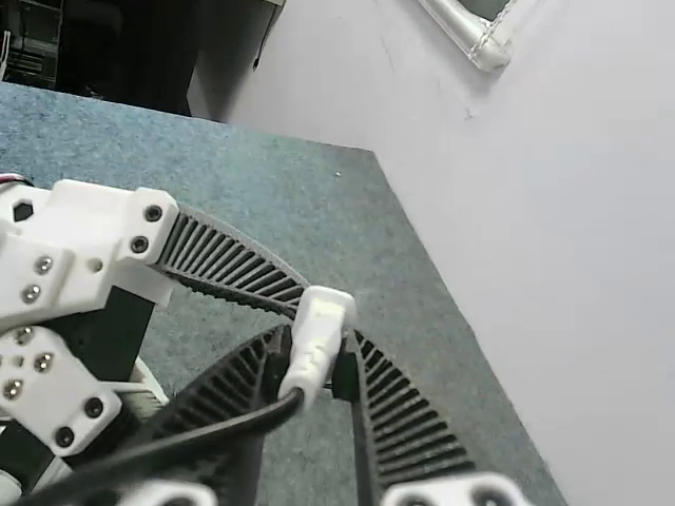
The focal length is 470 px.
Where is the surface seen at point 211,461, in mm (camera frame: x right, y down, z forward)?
(-23, 35, 80)

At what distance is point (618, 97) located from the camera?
0.517 metres

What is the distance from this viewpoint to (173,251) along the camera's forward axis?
0.491ft

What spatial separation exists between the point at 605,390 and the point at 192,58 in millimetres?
1359

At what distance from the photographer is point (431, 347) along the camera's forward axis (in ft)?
2.002

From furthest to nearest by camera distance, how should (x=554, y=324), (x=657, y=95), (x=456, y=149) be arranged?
1. (x=456, y=149)
2. (x=554, y=324)
3. (x=657, y=95)

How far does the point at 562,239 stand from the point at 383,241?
0.248 meters

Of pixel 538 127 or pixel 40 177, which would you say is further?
pixel 538 127

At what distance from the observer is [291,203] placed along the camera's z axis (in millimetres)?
667

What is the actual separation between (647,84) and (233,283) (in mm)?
521

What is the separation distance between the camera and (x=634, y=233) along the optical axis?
498mm

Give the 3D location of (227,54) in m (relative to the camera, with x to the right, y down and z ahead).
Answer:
(-0.402, -0.662, 1.587)

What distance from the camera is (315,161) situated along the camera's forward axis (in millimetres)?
764

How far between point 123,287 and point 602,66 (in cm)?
56.7

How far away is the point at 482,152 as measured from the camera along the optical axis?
0.672 meters

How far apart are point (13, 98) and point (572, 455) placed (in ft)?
2.499

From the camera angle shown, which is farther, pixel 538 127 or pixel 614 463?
pixel 538 127

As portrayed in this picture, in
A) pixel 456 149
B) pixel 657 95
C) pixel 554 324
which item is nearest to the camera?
pixel 657 95

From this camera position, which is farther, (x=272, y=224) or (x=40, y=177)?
(x=272, y=224)

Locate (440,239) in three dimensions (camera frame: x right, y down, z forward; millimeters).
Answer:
(142, -21, 731)

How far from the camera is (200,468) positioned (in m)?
0.078

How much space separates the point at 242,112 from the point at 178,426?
148.6cm

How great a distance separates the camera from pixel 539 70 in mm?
601
